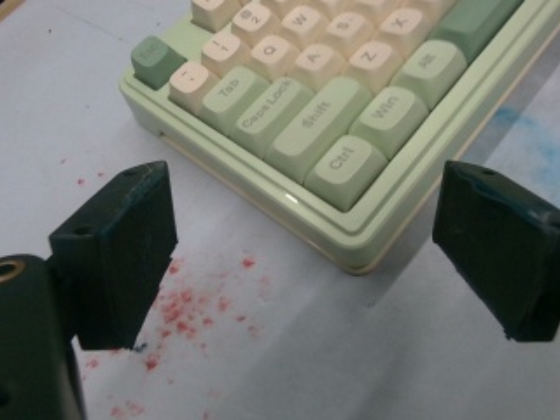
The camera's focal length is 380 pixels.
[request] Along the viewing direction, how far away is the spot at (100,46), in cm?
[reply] 25.6 centimetres.
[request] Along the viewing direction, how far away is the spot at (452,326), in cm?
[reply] 11.4 centimetres.
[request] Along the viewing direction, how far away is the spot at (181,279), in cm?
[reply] 15.1 centimetres.
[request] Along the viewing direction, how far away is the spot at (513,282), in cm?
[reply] 7.8 centimetres.
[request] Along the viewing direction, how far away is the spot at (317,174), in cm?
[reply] 12.0 centimetres.
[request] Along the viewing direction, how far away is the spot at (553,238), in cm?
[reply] 6.9 centimetres.
